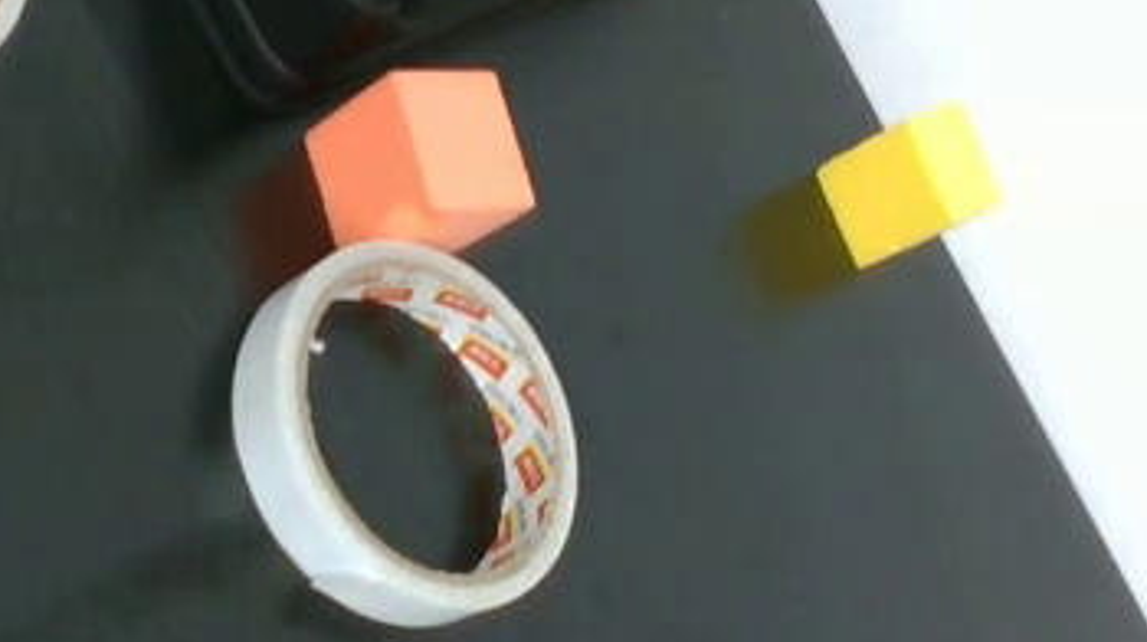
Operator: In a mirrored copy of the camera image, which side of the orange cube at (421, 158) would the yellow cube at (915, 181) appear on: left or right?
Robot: left
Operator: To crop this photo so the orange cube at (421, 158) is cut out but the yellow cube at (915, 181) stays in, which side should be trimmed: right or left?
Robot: left
